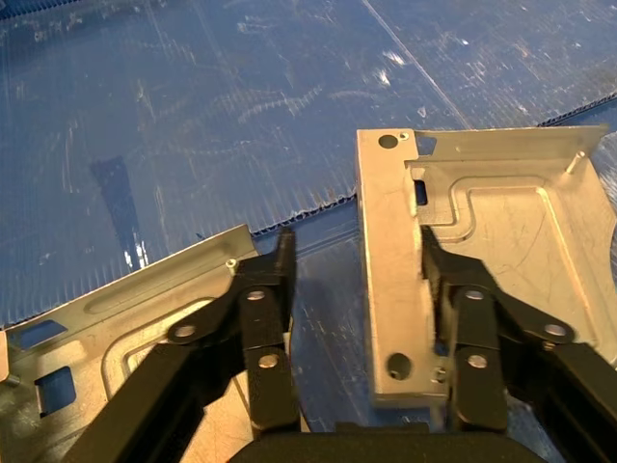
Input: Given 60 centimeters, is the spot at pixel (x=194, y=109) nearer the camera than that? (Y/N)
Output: Y.
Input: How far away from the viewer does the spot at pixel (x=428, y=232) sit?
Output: Approximately 16.1 centimeters.
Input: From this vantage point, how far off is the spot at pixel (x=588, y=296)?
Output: Approximately 16.9 centimeters.
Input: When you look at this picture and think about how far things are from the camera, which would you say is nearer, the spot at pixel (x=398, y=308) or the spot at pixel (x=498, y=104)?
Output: The spot at pixel (x=398, y=308).
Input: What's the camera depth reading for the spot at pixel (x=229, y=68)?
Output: Approximately 26.1 centimeters.
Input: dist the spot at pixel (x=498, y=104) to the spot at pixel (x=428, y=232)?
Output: Approximately 11.7 centimeters.
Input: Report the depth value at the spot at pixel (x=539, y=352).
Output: Approximately 9.9 centimeters.
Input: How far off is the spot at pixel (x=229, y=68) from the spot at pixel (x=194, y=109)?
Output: Approximately 3.8 centimeters.
